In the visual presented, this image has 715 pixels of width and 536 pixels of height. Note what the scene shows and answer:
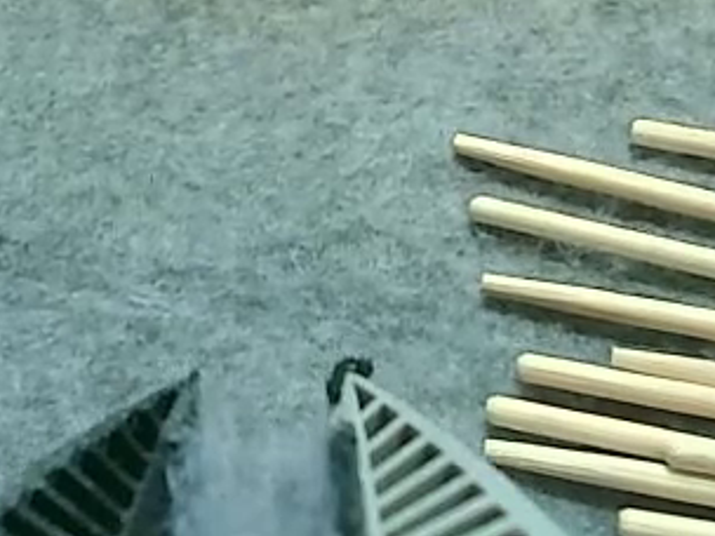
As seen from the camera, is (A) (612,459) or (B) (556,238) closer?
(A) (612,459)

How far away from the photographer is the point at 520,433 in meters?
0.207

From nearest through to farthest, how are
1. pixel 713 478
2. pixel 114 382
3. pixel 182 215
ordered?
1. pixel 713 478
2. pixel 114 382
3. pixel 182 215

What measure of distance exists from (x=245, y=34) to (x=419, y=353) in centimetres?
10.1

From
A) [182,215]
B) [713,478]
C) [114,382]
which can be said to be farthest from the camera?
[182,215]

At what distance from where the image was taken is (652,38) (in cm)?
25.6

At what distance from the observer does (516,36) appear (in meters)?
0.260

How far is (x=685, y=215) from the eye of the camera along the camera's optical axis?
229 mm

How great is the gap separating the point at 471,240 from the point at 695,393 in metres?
0.054

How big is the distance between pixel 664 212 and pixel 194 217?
0.101 metres

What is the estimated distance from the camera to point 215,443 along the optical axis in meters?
0.209

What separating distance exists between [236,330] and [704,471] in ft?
0.303

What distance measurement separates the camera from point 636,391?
0.205 meters

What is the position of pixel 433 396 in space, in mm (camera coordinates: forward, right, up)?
(212, 15, -25)

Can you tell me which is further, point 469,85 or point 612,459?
point 469,85

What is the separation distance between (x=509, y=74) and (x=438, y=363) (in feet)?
0.255

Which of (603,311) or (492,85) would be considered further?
(492,85)

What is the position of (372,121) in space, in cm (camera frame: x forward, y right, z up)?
(24.9, 0.4, 3.4)

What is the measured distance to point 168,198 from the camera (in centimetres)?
24.2

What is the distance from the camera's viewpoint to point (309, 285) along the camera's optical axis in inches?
8.93

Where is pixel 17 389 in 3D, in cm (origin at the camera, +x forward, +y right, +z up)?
(21.9, -7.2, -2.6)

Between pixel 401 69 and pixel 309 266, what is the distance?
2.33 inches

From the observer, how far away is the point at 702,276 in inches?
8.71
